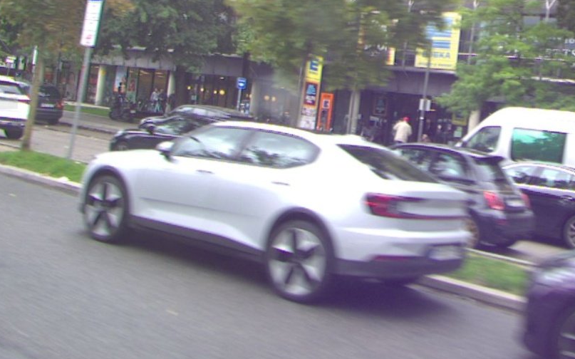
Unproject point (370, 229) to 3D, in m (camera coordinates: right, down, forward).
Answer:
(0.72, 0.42, 6.01)

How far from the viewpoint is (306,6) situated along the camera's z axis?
9860mm

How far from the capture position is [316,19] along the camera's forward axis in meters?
9.68

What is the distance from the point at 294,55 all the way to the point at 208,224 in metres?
4.47

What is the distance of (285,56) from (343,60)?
881 mm

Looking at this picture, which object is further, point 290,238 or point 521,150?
point 521,150

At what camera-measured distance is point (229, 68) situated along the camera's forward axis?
46636mm

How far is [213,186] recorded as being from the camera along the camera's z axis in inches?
279

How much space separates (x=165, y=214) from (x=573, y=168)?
10.3 metres

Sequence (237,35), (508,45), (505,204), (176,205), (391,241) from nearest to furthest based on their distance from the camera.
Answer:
(391,241)
(176,205)
(505,204)
(508,45)
(237,35)

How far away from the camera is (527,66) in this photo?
25138mm

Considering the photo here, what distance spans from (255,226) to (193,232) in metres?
0.78

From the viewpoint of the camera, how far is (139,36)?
37.6 meters

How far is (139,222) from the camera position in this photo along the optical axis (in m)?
7.74

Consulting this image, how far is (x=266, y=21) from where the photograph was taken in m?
9.79

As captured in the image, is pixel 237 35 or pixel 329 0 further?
pixel 237 35

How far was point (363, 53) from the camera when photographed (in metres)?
10.1

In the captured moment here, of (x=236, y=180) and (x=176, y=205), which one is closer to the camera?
(x=236, y=180)

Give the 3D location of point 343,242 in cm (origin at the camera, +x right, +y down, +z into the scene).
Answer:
(49, 52, 602)

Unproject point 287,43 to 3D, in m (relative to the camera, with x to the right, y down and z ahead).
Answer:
(0.02, -2.02, 10.97)

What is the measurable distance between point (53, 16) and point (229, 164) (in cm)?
885

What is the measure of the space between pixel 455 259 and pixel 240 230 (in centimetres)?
204

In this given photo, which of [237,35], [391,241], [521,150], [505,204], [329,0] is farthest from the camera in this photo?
[237,35]
